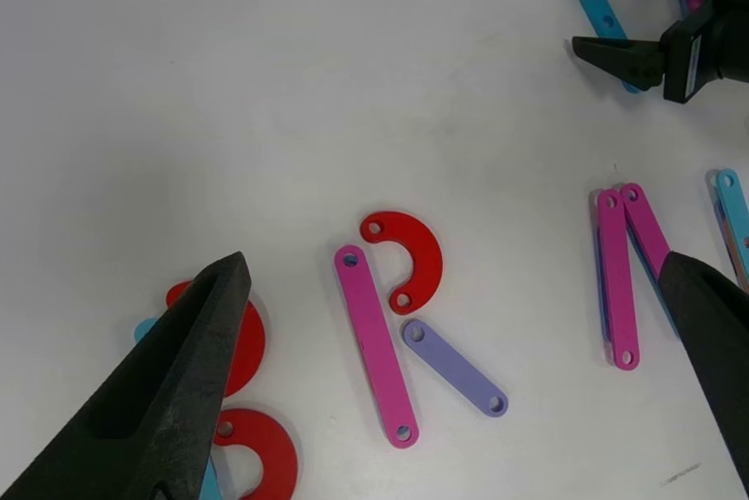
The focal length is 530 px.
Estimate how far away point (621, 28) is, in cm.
40.8
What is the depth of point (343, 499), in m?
0.33
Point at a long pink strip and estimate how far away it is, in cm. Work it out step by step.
Location: (617, 290)
Endpoints: (607, 189), (625, 369)
Size in the image = sqrt((625 - 607)^2 + (369 - 189)^2) = 181 px
Physical size ≈ 13.0 cm
Distance from the camera = focal length * physical size / size in the image = 530 * 13.0 / 181 = 38.1 cm
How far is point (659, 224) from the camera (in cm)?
40.4
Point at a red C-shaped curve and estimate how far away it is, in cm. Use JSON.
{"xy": [391, 227], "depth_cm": 34.8}
